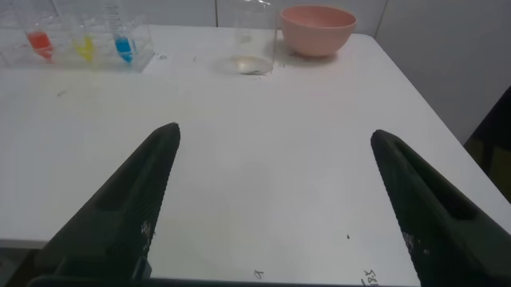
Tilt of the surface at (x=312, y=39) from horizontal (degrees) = 72
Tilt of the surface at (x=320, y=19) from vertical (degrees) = 23
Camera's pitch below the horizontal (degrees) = 42
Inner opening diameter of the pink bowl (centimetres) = 14.3
